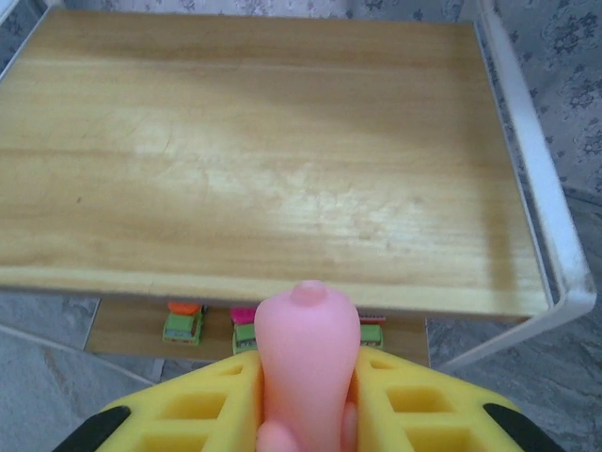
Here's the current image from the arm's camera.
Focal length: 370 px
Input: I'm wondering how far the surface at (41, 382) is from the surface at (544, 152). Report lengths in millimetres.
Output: 558 mm
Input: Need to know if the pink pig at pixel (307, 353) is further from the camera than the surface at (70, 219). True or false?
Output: False
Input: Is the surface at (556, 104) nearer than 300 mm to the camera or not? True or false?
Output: False
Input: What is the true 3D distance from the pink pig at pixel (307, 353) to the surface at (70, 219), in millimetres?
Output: 147 mm
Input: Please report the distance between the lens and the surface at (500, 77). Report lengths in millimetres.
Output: 186 mm
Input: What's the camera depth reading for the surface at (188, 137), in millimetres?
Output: 194 mm
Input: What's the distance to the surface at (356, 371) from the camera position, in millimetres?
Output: 77 mm
